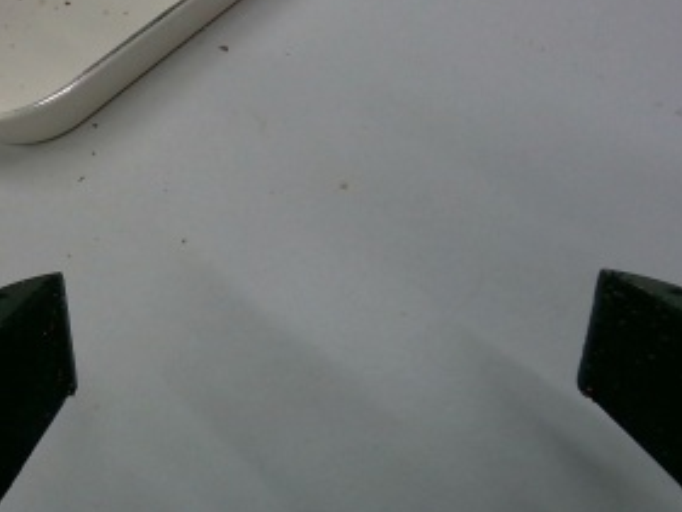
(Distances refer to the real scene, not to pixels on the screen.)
Input: I want to know how far point x=154, y=185 is from point x=474, y=30. Roughly is fine.
Output: 0.11 m
Input: What's the depth of point x=433, y=469 in this frame? Roughly is fine.
Output: 0.11 m
Input: For this image, determine the depth of point x=552, y=353. Roughly is fine.
Output: 0.12 m
